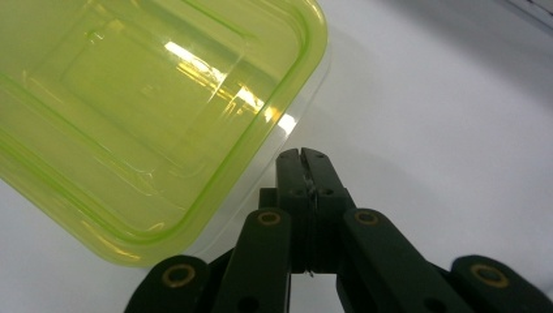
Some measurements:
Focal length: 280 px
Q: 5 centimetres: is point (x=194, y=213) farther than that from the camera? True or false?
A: True.
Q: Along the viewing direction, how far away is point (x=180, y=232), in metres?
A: 0.116
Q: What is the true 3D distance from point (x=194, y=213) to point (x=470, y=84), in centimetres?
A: 15.3
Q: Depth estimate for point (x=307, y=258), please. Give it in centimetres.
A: 7.7
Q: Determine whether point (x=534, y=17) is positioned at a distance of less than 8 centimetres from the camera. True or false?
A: False.
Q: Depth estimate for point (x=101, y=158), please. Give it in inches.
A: 5.0
